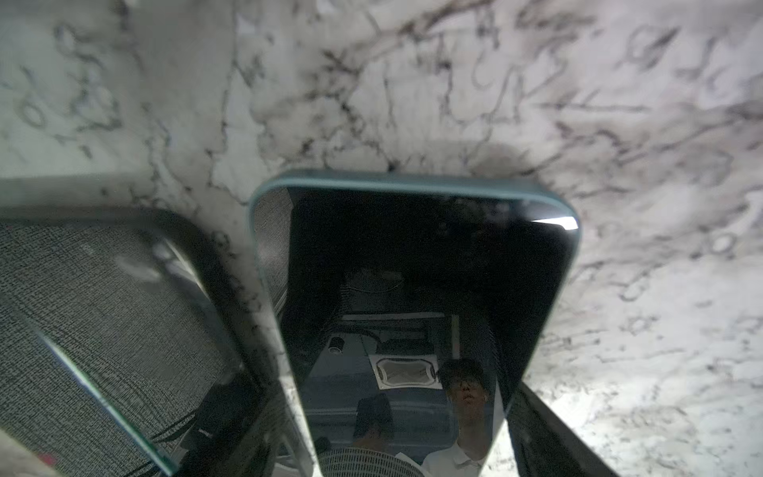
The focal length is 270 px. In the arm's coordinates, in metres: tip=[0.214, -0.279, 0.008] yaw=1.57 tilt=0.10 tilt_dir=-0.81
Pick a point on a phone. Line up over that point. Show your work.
Phone: pixel (409, 365)
Where the gripper would land: (391, 381)
Error right in the image ≈ 0.006 m
Error up in the image ≈ 0.018 m
Image right, in the arm's axes = (cos(yaw), sin(yaw)) = (cos(1.57), sin(1.57)) = (0.001, 1.000)
Image up, in the arm's axes = (-sin(yaw), cos(yaw)) = (-1.000, 0.001)
Move = error right · image right + error up · image up = 0.006 · (0.001, 1.000) + 0.018 · (-1.000, 0.001) = (-0.018, 0.006) m
Goal = tip + move = (0.214, -0.279) + (-0.018, 0.006) = (0.196, -0.273) m
Length of the move = √((-0.018)² + 0.006²) = 0.019 m
Lined up before moving (within 0.02 m)? 0.019 < 0.02, so yes
